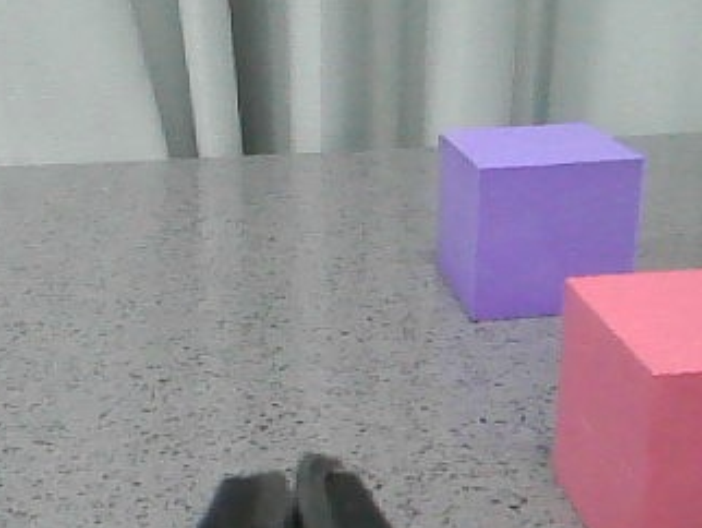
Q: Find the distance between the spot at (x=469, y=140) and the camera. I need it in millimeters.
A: 425
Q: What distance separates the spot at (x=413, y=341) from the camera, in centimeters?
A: 38.9
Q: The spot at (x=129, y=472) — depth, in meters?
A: 0.305
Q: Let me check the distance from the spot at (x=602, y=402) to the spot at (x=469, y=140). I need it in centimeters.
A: 18.3
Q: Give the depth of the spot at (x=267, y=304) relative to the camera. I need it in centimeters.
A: 42.5
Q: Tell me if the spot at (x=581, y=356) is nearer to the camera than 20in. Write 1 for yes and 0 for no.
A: 1
